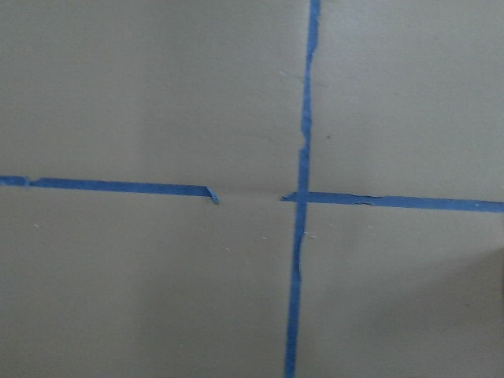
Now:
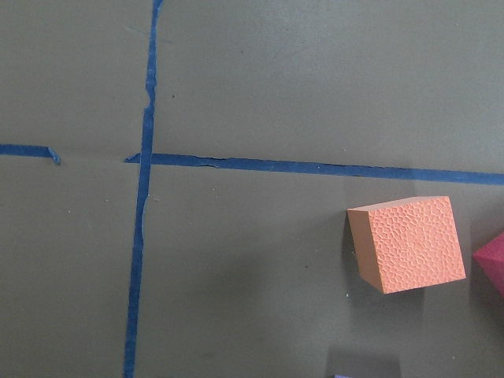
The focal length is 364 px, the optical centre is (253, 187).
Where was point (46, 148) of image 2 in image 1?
[205, 187]
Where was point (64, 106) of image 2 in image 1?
[222, 147]
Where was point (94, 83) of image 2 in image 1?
[251, 124]
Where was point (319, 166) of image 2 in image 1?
[476, 204]
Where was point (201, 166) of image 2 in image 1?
[358, 204]
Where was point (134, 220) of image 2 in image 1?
[292, 257]
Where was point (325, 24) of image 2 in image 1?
[477, 64]
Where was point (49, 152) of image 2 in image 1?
[208, 191]
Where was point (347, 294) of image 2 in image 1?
out of view
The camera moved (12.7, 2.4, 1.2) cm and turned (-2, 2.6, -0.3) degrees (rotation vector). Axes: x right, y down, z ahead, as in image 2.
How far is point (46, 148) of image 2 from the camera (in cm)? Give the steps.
Same point in image 1: (205, 187)
Lens distortion: small
Corrected for the turn = (205, 187) rotated by (2, -2.6, 0.3) degrees = (188, 174)
Shift in x = 188 − 46 = 142 px
Pixels from centre = 188 − 253 = -65 px
Depth = (focal length × move right − pixels from centre × move ahead) / shift = (364 × 12.7 − (-65) × 1.2) / 142 = (4622.8 − (-78)) / 142 = 4700.8 / 142 = 33.1 cm
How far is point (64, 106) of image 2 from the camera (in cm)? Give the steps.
Same point in image 1: (222, 147)
Lens distortion: small
Corrected for the turn = (222, 147) rotated by (2, -2.6, 0.3) degrees = (205, 134)
Shift in x = 205 − 64 = 141 px
Pixels from centre = 205 − 253 = -48 px
Depth = (focal length × move right − pixels from centre × move ahead) / shift = (364 × 12.7 − (-48) × 1.2) / 141 = (4622.8 − (-57.6)) / 141 = 4680.4 / 141 = 33.2 cm
